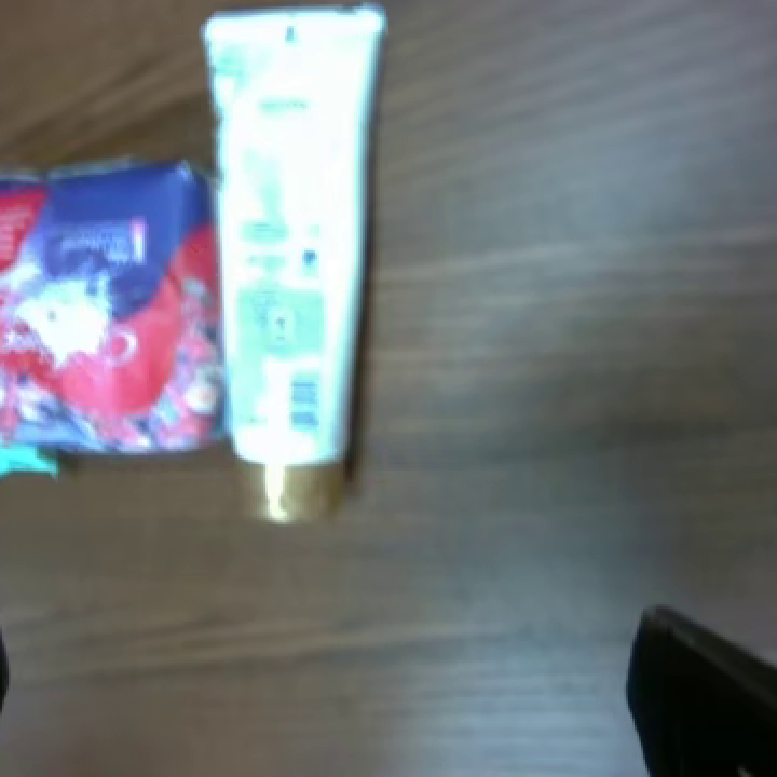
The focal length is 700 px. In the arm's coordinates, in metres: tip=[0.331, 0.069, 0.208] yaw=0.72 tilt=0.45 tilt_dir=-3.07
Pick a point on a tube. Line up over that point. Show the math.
Tube: at (292, 55)
Spot straight below the gripper: (500, 390)
Error right in the image ≈ -0.088 m
Error up in the image ≈ 0.138 m
Image right, in the arm's axes = (cos(yaw), sin(yaw)) = (cos(0.72), sin(0.72)) = (0.752, 0.659)
Image up, in the arm's axes = (-sin(yaw), cos(yaw)) = (-0.659, 0.752)
Move = error right × image right + error up × image up = -0.088 × (0.752, 0.659) + 0.138 × (-0.659, 0.752) = (-0.157, 0.046) m
Target = tip + move = (0.331, 0.069) + (-0.157, 0.046) = (0.174, 0.115) m
Length of the move = √((-0.157)² + 0.046²) = 0.164 m
Lined up before the move (within 0.02 m)? 0.164 ≥ 0.02, so no
